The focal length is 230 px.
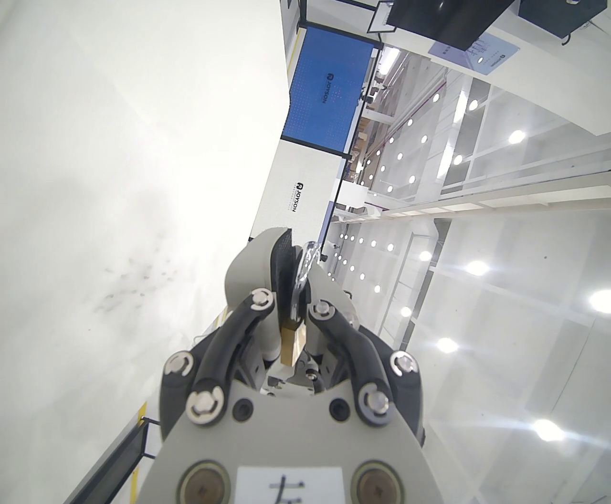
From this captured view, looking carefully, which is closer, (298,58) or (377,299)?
(298,58)

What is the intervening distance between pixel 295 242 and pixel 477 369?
13.965ft

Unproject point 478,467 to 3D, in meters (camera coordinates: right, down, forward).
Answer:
(3.225, 3.829, 3.625)

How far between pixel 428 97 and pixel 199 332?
7295 millimetres

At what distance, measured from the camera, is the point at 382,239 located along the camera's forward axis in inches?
273.08

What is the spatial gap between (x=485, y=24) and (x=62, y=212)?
2737 millimetres

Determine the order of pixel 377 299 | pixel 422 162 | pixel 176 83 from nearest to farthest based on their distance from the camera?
pixel 176 83 → pixel 422 162 → pixel 377 299

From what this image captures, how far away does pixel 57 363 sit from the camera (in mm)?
135

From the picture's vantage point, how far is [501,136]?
13.015 ft

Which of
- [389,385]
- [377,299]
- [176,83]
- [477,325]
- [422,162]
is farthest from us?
[377,299]

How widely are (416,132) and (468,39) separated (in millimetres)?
4737

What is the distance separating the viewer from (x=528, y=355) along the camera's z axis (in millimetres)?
3468

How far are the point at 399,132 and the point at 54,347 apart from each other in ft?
26.20

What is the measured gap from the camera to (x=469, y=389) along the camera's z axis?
4.09 meters

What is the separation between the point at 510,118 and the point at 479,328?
3.92m

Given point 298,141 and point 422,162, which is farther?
point 422,162

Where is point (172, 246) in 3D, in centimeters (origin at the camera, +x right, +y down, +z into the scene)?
(-13.1, -0.6, 23.7)

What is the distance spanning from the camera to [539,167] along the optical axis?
3.39 metres

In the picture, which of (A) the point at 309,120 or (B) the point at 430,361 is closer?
(A) the point at 309,120

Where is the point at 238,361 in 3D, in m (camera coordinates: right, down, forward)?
(-0.020, 0.037, 0.077)

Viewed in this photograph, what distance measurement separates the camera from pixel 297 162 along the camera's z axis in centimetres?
285.8

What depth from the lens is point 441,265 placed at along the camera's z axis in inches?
202.83

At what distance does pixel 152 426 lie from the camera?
1922 millimetres
